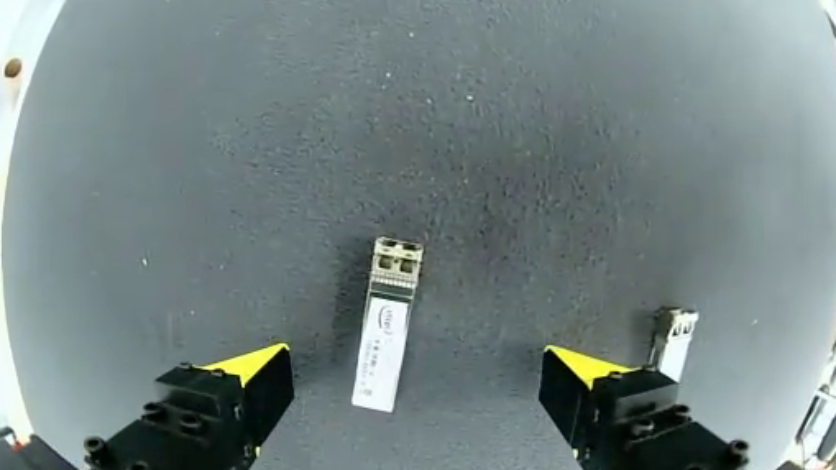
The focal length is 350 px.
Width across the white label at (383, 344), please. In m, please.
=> 0.013 m.
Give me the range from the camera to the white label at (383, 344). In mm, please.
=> 101 mm.
